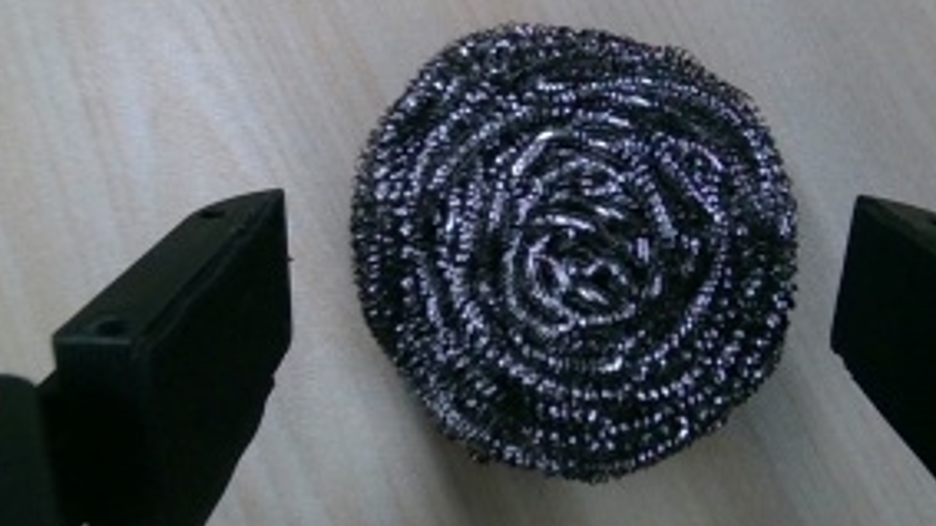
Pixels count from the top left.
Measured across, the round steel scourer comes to 5.6 cm.
